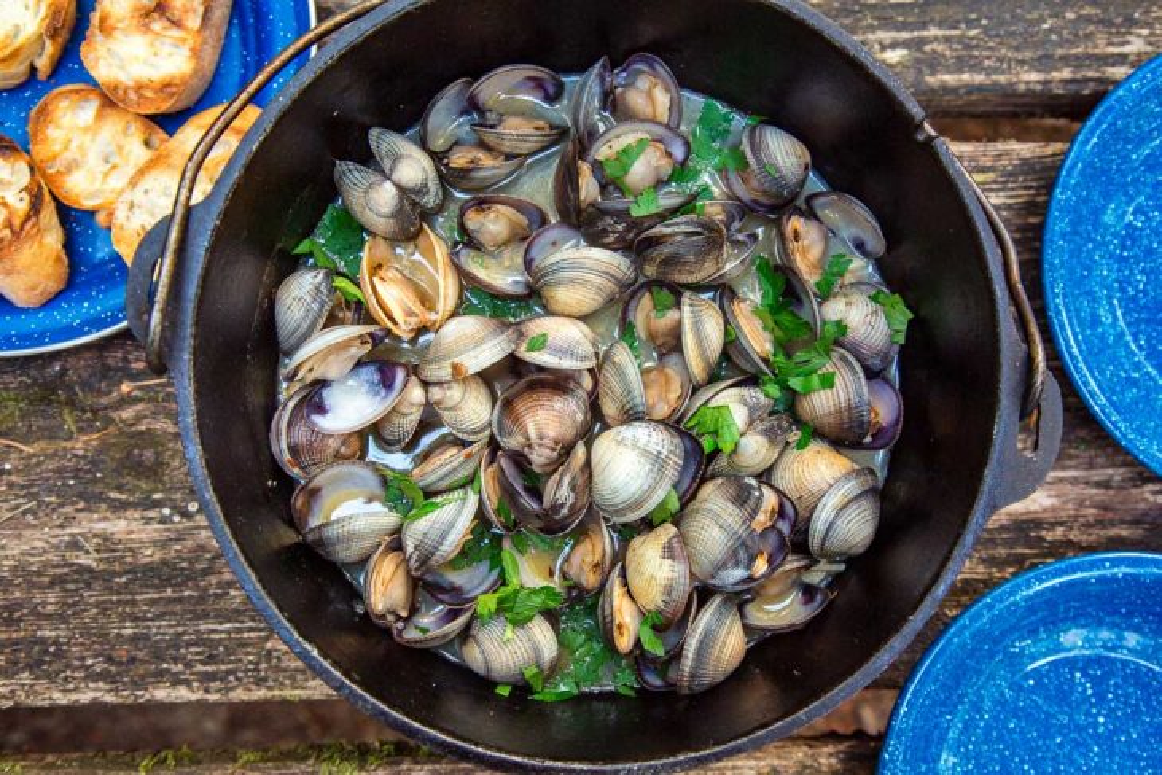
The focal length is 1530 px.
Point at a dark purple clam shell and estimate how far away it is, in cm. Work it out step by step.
Position in the image: (655, 72)
Endpoints: (624, 62), (680, 107)
Size in pixels = sqrt((680 - 624)**2 + (107 - 62)**2) = 72 px
Real size ~ 2.8 cm
Depth = focal length * real size / size in pixels = 1530 * 2.8 / 72 = 59.5 cm
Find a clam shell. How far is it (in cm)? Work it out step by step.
Position in the image: (409, 284)
Endpoints: (376, 237), (438, 328)
Size in pixels = sqrt((438 - 376)**2 + (328 - 237)**2) = 110 px
Real size ~ 4.2 cm
Depth = focal length * real size / size in pixels = 1530 * 4.2 / 110 = 58.4 cm
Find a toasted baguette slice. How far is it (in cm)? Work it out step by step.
Position in the image: (167, 177)
Endpoints: (113, 237), (252, 105)
Size in pixels = sqrt((252 - 113)**2 + (237 - 105)**2) = 192 px
Real size ~ 7.7 cm
Depth = focal length * real size / size in pixels = 1530 * 7.7 / 192 = 61.4 cm
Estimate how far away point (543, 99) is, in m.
0.604
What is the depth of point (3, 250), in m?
0.601
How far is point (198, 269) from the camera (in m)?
0.526
